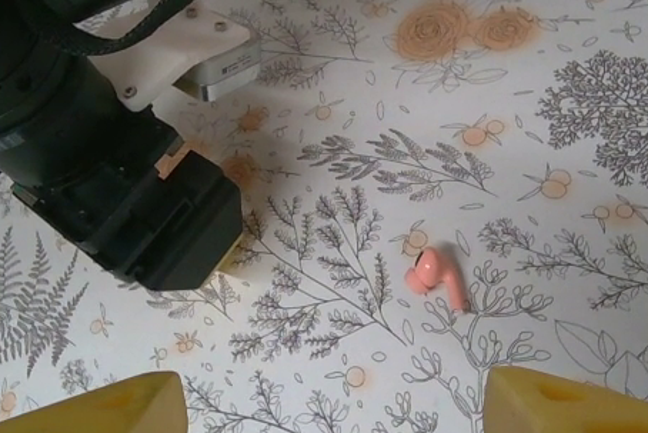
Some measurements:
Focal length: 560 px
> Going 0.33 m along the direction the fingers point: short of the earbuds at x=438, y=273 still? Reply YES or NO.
NO
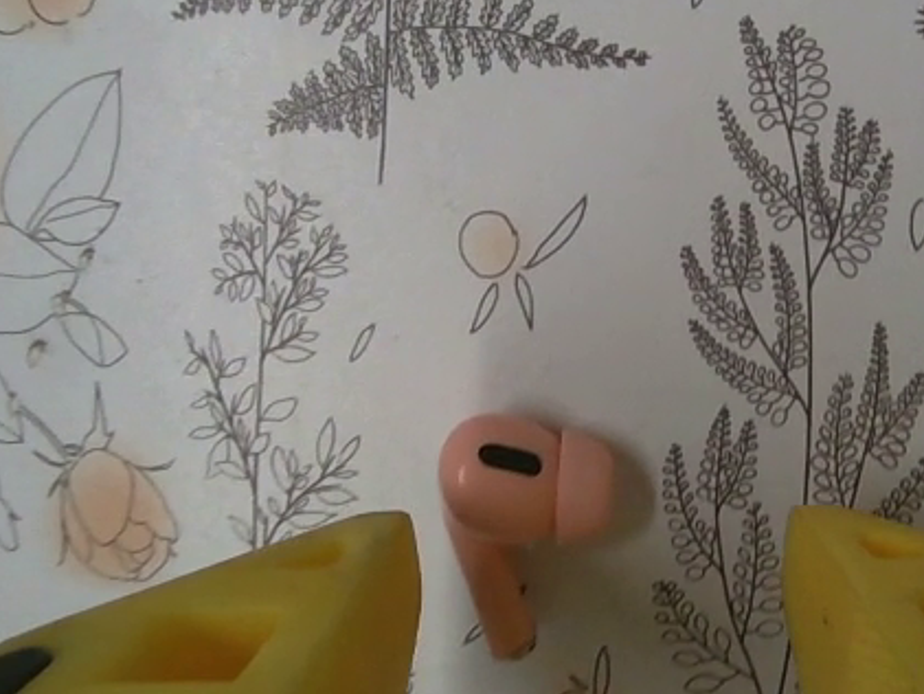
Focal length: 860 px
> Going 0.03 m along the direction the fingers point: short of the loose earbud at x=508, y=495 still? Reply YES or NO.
NO
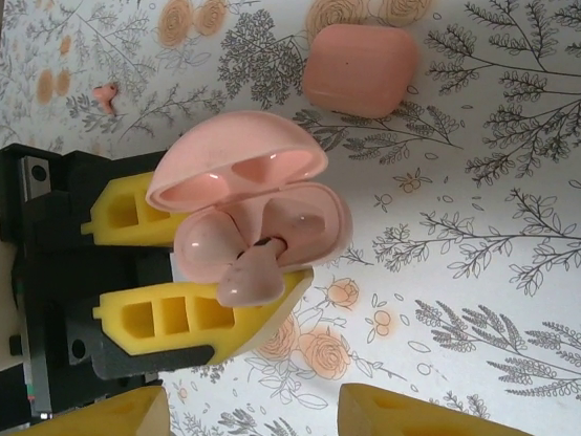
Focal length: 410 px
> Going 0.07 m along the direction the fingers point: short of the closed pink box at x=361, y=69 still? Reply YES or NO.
YES
